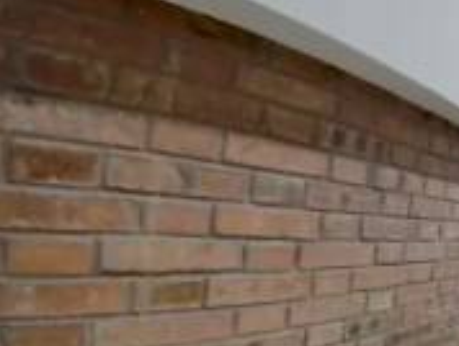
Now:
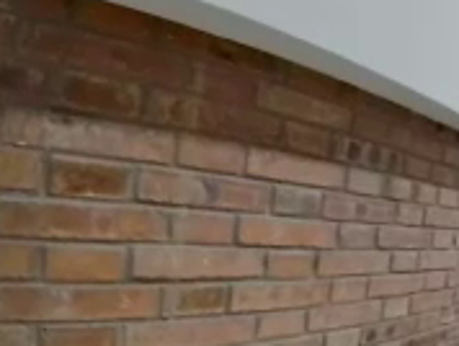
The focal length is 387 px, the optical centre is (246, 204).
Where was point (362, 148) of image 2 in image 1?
[347, 135]
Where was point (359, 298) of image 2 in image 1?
[343, 291]
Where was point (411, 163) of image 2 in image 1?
[397, 152]
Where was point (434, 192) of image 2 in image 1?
[421, 182]
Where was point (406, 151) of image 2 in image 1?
[392, 139]
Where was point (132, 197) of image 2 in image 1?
[100, 184]
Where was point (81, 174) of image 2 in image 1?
[44, 159]
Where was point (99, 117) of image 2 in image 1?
[64, 97]
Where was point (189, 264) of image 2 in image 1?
[162, 256]
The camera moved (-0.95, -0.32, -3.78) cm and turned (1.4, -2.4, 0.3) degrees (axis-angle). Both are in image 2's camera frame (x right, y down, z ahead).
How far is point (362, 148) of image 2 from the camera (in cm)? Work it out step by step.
Same point in image 1: (347, 135)
Lens distortion: small
With the camera's turn undone = (347, 135) rotated by (-1.4, 2.4, -0.3) degrees = (364, 143)
Shift in y = 143 − 148 = -5 px, too small to triangulate
Depth by eye ≈ 78.0 cm
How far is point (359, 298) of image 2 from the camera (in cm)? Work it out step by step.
Same point in image 1: (343, 291)
Lens distortion: small
With the camera's turn undone = (343, 291) rotated by (-1.4, 2.4, -0.3) degrees = (362, 301)
Shift in x = 362 − 359 = 3 px, too small to triangulate
Depth by eye ≈ 83.3 cm
